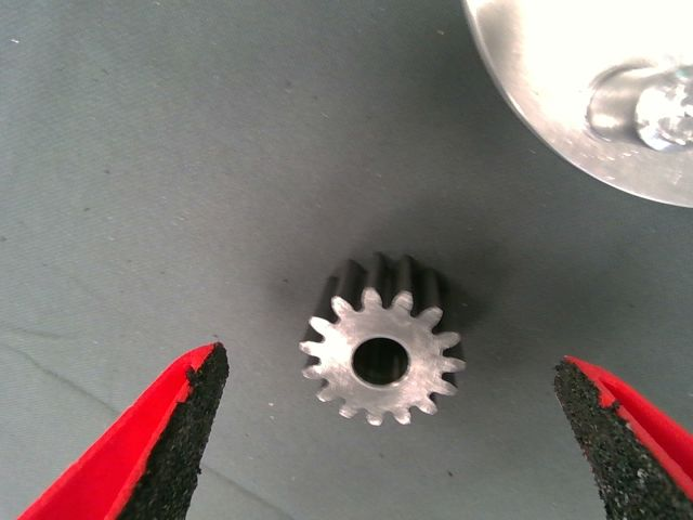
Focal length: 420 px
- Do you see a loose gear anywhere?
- Yes
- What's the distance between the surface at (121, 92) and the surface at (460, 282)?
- 10.7 cm
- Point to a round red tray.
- I can't see the round red tray here.
